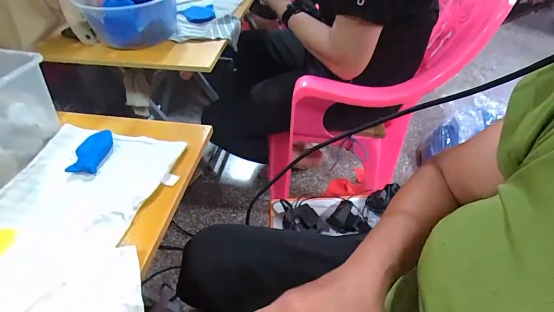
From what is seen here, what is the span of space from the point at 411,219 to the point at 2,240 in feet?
1.681

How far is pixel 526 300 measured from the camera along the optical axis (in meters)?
0.190

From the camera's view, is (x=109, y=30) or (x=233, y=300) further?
(x=233, y=300)

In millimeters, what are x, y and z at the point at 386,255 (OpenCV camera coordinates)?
(100, 91, 283)

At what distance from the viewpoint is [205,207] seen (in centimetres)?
104.1

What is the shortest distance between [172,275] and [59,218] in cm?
52.3

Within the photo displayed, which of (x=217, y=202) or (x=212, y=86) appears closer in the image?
(x=212, y=86)

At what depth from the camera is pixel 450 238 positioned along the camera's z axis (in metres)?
0.243

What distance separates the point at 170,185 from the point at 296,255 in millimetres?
448

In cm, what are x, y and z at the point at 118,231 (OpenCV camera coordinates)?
(-21.2, 10.1, 41.5)

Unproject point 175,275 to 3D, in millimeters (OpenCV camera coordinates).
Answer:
(-294, 346, 898)

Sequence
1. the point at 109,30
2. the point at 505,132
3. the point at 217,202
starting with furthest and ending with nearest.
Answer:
the point at 217,202 → the point at 109,30 → the point at 505,132

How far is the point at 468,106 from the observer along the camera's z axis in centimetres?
122.3

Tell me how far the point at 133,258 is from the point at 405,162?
1.022 m

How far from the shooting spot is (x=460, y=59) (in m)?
0.594

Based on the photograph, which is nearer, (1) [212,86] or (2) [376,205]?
(2) [376,205]

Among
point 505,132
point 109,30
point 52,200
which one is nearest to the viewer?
point 505,132

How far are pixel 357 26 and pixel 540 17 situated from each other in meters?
2.225

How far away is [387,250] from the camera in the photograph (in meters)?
0.289

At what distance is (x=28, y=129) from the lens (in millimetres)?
504

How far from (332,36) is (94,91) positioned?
0.656 m

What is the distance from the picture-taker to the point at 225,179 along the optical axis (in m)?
1.124

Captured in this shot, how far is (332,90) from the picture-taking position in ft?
2.199
